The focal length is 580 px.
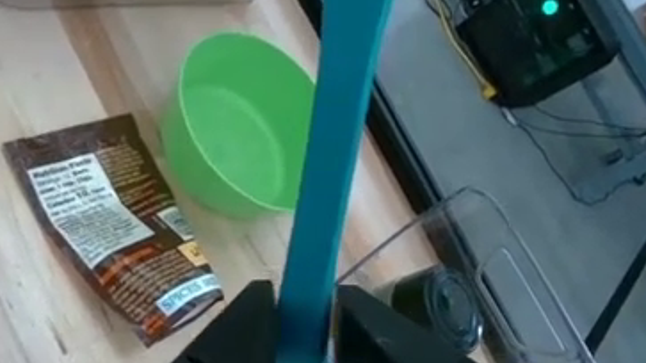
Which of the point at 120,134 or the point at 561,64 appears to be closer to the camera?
the point at 120,134

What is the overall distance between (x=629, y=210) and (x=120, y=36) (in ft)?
12.01

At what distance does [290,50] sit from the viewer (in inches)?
18.39

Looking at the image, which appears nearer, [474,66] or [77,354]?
[77,354]

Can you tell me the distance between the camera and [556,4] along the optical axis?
271.6 cm

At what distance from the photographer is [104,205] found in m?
0.29

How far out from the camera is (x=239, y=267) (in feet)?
1.12

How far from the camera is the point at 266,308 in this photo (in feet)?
0.29

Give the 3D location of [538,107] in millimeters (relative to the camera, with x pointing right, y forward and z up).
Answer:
(1087, 3134, 373)

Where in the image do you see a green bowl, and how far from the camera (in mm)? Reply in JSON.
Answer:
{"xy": [242, 125], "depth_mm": 390}

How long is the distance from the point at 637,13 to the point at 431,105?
1.35 m

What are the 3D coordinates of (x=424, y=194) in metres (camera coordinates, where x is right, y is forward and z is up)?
(0.081, 0.485, -0.012)

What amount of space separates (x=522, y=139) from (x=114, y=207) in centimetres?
285.7

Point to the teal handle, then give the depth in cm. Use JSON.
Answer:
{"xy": [310, 282], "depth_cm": 9.3}

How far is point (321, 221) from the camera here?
0.298 ft

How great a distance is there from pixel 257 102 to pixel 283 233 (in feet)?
0.30

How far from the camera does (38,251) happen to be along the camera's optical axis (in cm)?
26.3

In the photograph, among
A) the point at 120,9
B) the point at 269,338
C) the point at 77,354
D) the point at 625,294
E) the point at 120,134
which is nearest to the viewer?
the point at 269,338

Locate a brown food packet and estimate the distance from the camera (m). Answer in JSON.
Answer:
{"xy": [111, 228], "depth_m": 0.284}

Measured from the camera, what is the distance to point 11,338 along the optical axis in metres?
0.24
